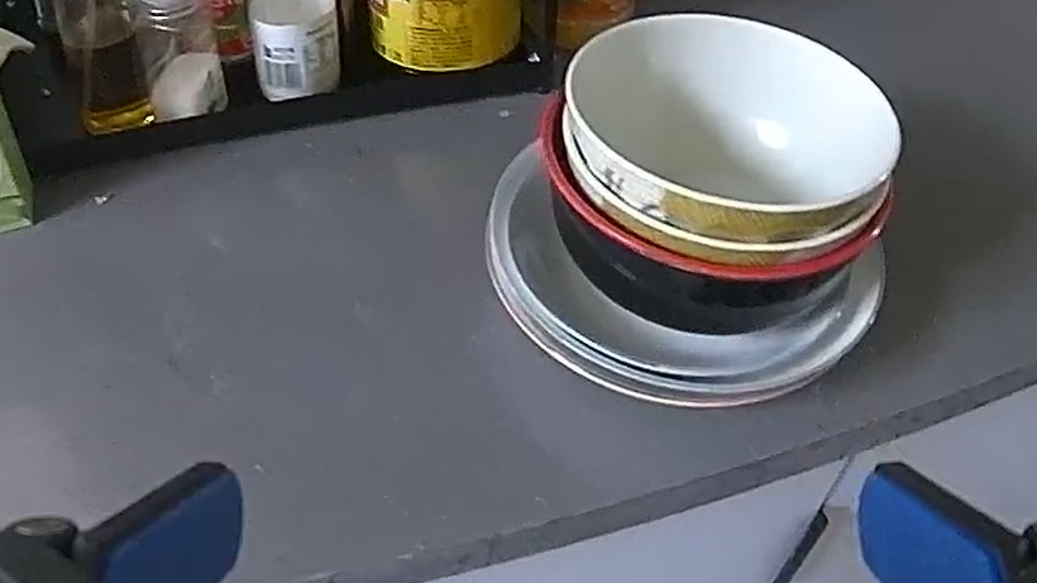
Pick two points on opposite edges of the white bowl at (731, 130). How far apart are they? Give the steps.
Physical span ~ 15.6 cm
Edges: (565, 78), (888, 176)
Apparent span = sqrt((888 - 565)**2 + (176 - 78)**2) = 338 px
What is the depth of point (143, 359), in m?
0.451
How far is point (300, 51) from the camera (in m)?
0.559
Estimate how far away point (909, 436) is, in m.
0.510
